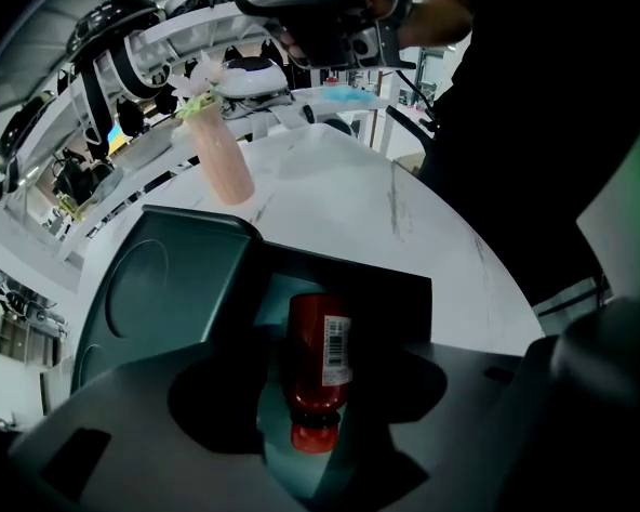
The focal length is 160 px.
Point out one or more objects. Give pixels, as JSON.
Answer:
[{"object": "box", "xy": [395, 298]}, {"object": "small bottle", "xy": [317, 353]}]

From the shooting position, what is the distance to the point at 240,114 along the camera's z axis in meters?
0.436

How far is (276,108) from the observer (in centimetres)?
45.4

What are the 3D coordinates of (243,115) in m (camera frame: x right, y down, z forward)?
(-0.269, -0.505, 0.439)

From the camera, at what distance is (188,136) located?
1.386 feet

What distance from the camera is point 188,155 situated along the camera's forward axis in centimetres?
43.2

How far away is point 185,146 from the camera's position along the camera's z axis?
1.343 feet

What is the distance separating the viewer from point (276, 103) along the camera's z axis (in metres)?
0.461

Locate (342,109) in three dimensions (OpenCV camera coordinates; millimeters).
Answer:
(96, -591, 526)

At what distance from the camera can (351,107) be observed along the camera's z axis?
52.9 centimetres

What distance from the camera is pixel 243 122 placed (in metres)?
0.434
